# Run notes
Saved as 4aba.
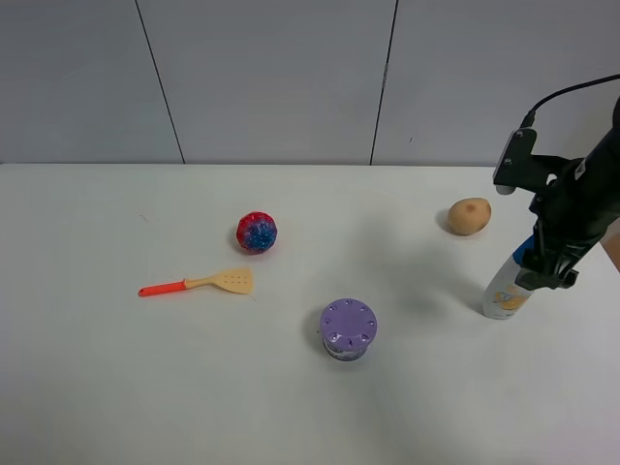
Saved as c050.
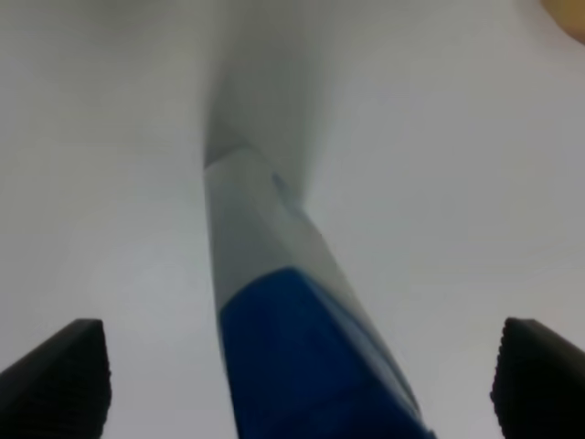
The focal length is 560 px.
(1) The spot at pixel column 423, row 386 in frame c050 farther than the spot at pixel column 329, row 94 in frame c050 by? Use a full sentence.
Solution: Relative to the spot at pixel column 329, row 94 in frame c050, the spot at pixel column 423, row 386 in frame c050 is further back by 6.2 centimeters.
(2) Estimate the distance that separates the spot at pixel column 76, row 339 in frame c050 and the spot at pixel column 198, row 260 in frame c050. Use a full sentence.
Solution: The direct distance between the spot at pixel column 76, row 339 in frame c050 and the spot at pixel column 198, row 260 in frame c050 works out to 13.1 centimeters.
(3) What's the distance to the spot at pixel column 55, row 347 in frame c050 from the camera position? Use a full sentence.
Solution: Relative to the camera, the spot at pixel column 55, row 347 in frame c050 sits at a depth of 10.2 centimeters.
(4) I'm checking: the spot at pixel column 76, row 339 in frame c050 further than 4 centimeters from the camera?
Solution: yes
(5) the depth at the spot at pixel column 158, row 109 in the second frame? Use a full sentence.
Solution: The z-distance from the camera to the spot at pixel column 158, row 109 in the second frame is 21.2 centimeters.
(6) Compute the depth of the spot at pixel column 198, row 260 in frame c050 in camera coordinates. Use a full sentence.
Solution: The spot at pixel column 198, row 260 in frame c050 lies at roughly 23.6 centimeters from the camera.
